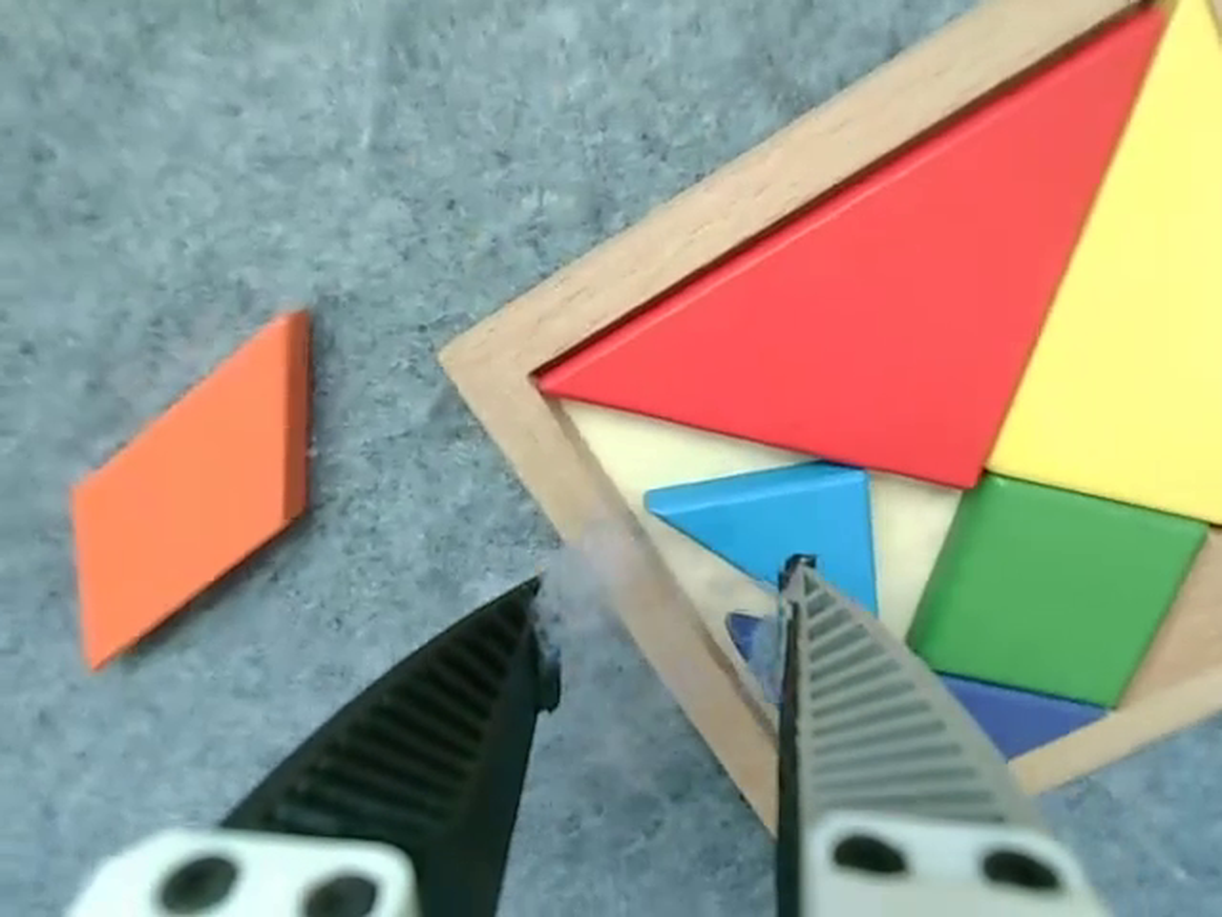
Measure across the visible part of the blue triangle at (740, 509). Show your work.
Physical size ≈ 3.5 cm
Edges: (655, 489), (874, 541)
Size in the image = √((874 − 655)² + (541 − 489)²) = 225 px
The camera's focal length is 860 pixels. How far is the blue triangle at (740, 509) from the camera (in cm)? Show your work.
Distance from the camera = focal length × physical size / size in the image = 860 × 3.5 / 225 = 13.4 cm
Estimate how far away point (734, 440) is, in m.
0.136
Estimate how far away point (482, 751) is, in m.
0.096
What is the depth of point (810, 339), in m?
0.123
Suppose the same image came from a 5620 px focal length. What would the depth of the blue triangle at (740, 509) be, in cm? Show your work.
Distance from the camera = focal length × physical size / size in the image = 5620 × 3.5 / 225 = 87.4 cm
